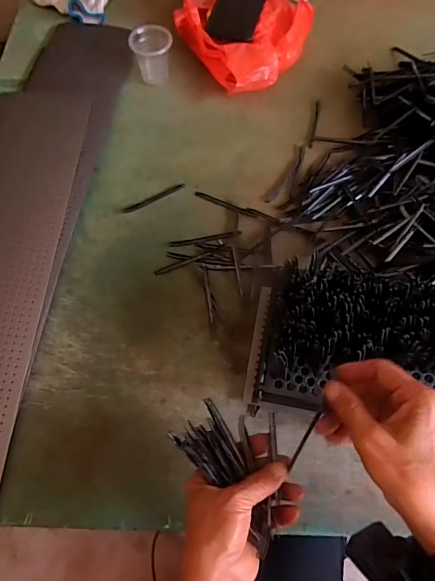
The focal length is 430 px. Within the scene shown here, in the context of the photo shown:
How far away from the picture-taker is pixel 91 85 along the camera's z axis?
67.7cm

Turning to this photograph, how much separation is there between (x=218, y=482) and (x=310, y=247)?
32.8 centimetres

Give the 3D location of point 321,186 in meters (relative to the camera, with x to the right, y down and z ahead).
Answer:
(0.144, -0.144, 0.594)

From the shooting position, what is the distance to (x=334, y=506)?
0.426 meters

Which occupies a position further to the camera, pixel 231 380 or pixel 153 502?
pixel 231 380

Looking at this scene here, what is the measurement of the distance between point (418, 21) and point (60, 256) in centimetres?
74.9

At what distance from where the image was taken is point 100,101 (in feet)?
2.181

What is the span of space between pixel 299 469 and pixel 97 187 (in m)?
0.445

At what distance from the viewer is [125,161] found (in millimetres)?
628

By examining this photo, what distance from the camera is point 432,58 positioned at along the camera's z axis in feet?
2.078

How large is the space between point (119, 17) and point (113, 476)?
2.461ft

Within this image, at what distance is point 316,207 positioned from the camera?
0.579m

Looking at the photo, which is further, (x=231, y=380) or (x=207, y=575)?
(x=231, y=380)

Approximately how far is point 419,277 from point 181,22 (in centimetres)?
55.7

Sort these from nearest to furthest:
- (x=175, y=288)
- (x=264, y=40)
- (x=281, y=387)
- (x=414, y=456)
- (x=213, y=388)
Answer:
(x=414, y=456)
(x=281, y=387)
(x=213, y=388)
(x=175, y=288)
(x=264, y=40)

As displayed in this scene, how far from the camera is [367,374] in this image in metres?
0.331

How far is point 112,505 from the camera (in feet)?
1.371

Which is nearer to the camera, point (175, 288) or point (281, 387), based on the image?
point (281, 387)

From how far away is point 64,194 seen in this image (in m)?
0.584

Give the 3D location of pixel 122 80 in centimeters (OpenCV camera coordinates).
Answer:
(-15.4, -34.0, 69.8)

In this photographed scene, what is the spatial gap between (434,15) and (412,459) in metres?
0.830

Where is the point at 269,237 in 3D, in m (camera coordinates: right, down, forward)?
(0.068, -0.070, 0.564)

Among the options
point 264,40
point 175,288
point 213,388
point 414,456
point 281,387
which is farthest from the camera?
point 264,40
